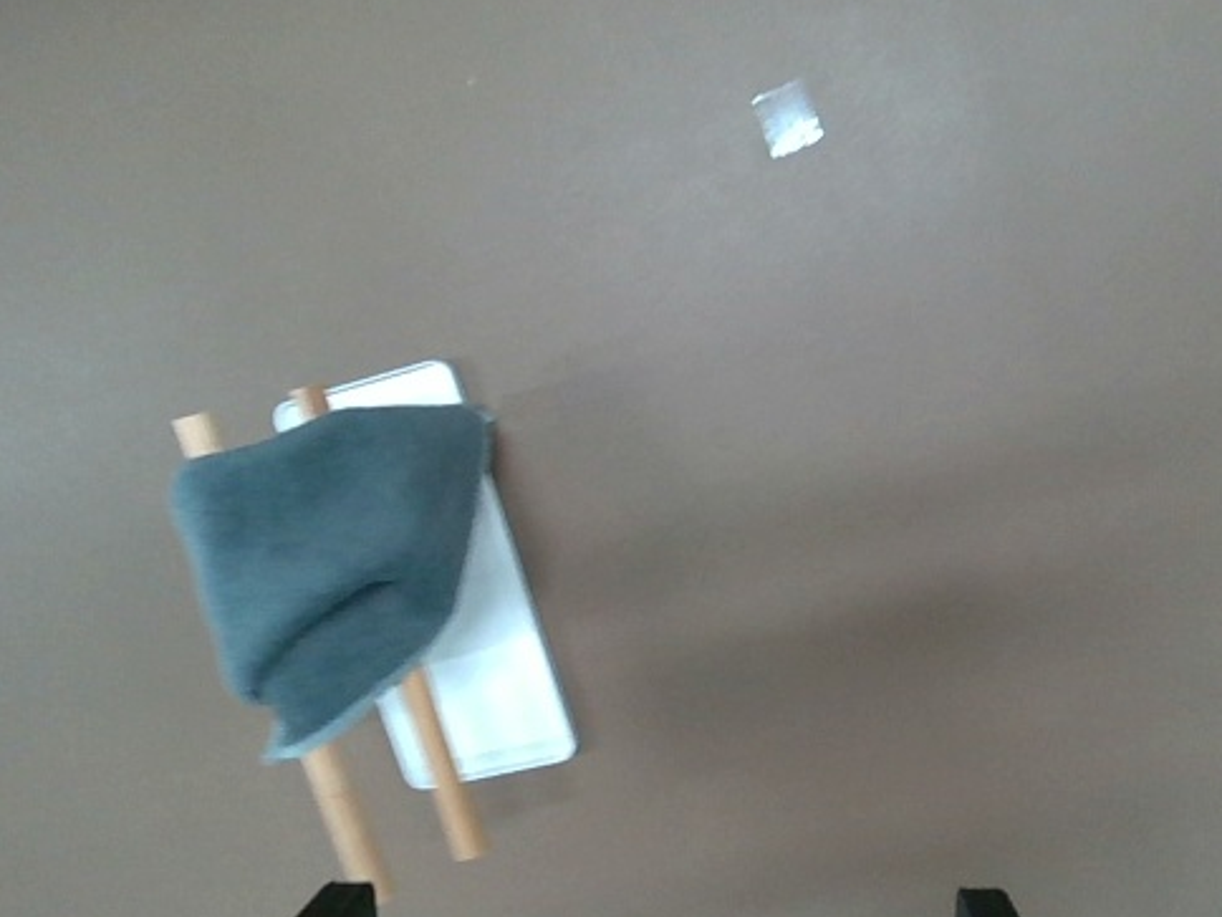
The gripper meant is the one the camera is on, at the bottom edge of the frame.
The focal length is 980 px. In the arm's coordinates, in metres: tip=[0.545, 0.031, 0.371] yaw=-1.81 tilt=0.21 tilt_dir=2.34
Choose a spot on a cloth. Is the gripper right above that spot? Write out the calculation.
Cloth: pixel (334, 562)
Spot straight below the gripper: (793, 465)
Offset right in the image ~ -0.190 m
Offset up in the image ~ -0.017 m
Image right, in the arm's axes = (cos(yaw), sin(yaw)) = (cos(-1.81), sin(-1.81)) = (-0.237, -0.972)
Image up, in the arm's axes = (-sin(yaw), cos(yaw)) = (0.972, -0.237)
Move = offset right * image right + offset up * image up = -0.190 * (-0.237, -0.972) + (-0.017) * (0.972, -0.237) = (0.029, 0.189) m
Goal = tip + move = (0.545, 0.031) + (0.029, 0.189) = (0.574, 0.220) m
Length of the move = sqrt(0.029**2 + 0.189**2) = 0.191 m
Lined up (within 0.02 m)? 0.191 >= 0.02, so no
